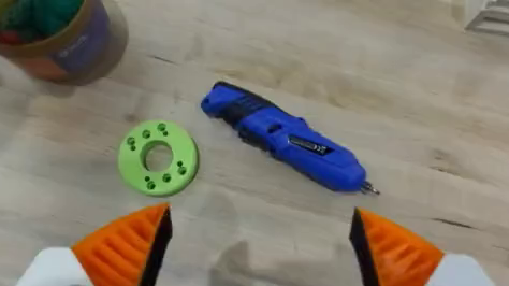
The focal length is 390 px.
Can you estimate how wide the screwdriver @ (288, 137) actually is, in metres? around 0.045 metres
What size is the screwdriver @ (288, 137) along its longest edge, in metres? around 0.184 metres
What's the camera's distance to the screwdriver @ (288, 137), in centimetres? around 36.9 centimetres
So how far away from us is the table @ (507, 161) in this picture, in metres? around 0.406 metres
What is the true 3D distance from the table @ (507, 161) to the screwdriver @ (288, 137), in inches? around 9.2 inches
